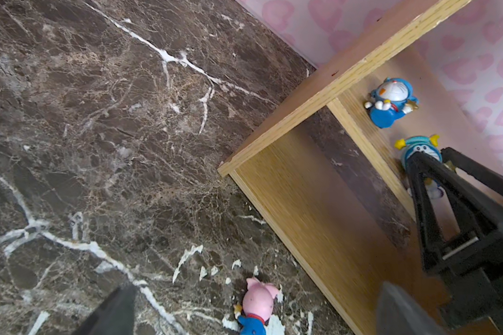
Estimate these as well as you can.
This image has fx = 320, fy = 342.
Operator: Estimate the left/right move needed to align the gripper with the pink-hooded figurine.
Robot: right by 0.002 m
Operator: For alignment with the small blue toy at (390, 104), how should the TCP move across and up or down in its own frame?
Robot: right by 0.110 m, then down by 0.020 m
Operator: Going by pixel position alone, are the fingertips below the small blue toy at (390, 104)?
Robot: yes
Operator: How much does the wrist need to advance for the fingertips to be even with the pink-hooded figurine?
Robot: 0.144 m
